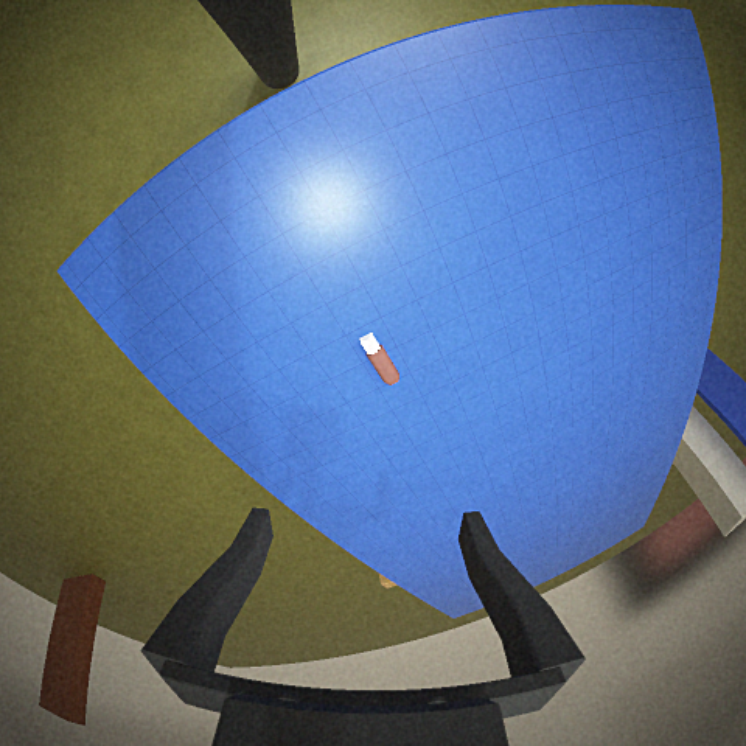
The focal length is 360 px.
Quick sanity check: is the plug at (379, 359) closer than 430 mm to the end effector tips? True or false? true
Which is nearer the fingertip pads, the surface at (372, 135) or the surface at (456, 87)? surface at (372, 135)
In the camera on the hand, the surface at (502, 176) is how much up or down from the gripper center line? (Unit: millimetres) 178 up
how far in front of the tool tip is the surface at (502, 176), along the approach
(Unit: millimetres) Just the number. 166
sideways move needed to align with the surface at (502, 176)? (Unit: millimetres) 106 right
